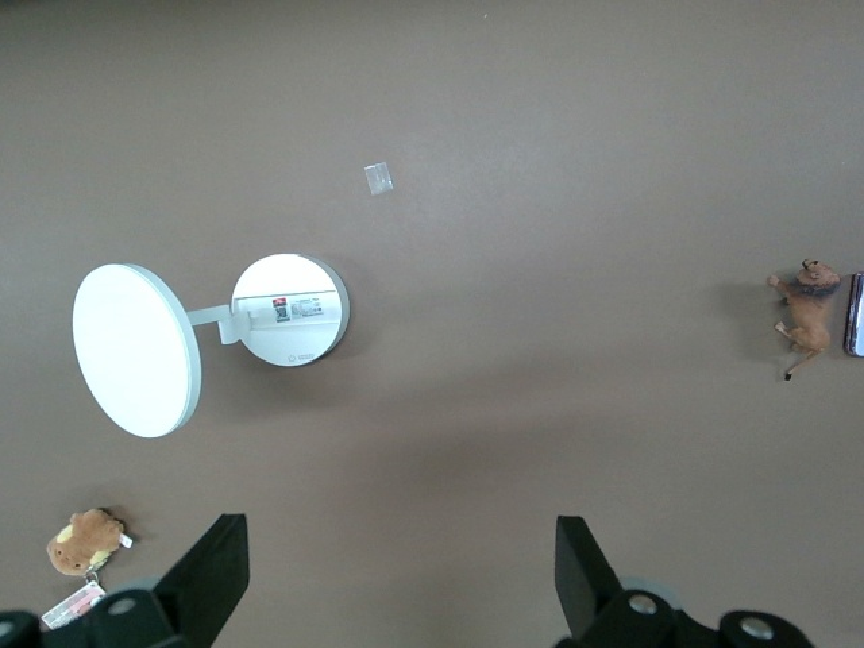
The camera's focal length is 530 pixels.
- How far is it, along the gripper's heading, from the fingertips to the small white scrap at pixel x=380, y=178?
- 0.404 meters
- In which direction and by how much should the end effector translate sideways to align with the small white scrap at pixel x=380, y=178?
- 0.050 meters to the left
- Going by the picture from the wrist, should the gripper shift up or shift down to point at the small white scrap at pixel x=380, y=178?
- Up
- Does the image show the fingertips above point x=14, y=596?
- Yes
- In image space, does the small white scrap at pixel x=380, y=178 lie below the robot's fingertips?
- No
